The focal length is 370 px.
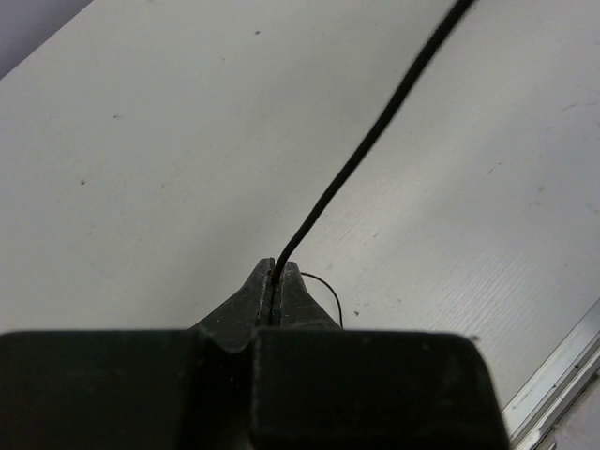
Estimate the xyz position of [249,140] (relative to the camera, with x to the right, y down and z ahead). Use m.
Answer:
(-0.050, -0.103, 0.431)

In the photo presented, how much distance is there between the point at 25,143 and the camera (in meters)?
0.46

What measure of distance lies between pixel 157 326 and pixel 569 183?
1.513ft

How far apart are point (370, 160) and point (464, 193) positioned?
4.15 inches

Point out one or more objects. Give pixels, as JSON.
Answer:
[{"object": "cord", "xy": [369, 140]}]

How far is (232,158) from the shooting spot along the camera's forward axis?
16.83 inches

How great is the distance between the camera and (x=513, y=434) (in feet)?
1.10

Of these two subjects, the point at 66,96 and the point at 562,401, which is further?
the point at 66,96

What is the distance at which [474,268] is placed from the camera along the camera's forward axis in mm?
372

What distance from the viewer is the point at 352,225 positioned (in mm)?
395

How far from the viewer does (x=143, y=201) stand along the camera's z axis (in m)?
0.43

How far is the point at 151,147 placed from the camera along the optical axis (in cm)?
44.2

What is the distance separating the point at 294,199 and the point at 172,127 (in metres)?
0.18

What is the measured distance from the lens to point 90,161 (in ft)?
1.46

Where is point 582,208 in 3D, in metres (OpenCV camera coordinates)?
(0.298, -0.021, 0.374)

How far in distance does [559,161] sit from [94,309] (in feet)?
1.73

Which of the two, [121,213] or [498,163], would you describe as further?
[121,213]
